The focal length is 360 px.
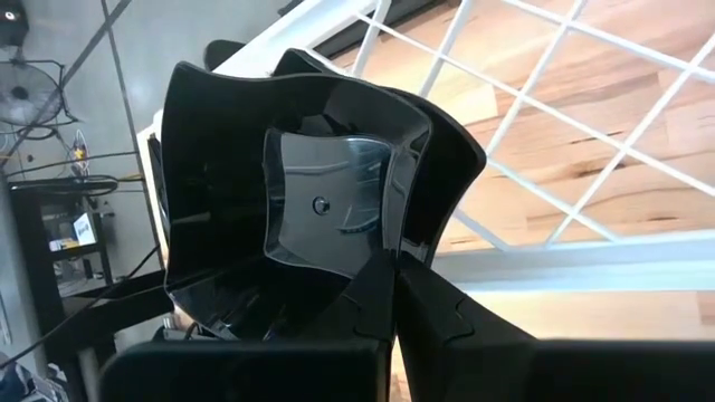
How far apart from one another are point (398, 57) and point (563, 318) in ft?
0.840

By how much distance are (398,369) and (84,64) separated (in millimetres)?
3198

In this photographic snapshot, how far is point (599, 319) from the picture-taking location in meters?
0.254

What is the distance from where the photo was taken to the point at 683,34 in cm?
20.4

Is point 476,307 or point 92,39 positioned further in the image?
point 92,39

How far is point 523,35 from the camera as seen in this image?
0.259 meters

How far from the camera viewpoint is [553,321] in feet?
0.906

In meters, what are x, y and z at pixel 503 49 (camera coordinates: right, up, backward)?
(0.109, 0.114, -0.269)

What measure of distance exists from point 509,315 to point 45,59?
416.1 centimetres

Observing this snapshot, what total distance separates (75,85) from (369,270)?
3.545m

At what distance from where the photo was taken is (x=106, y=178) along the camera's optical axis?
8.096 ft

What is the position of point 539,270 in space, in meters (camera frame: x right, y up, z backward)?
(0.069, -0.026, -0.137)

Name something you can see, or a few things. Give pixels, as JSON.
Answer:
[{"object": "wavy-edged plate", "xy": [302, 212]}]

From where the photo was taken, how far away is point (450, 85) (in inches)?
11.86

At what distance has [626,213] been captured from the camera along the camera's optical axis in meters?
0.234

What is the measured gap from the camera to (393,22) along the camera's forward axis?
12.18 inches

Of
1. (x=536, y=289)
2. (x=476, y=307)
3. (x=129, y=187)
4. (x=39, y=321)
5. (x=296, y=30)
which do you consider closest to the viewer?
(x=476, y=307)

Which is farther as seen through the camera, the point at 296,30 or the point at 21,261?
the point at 21,261
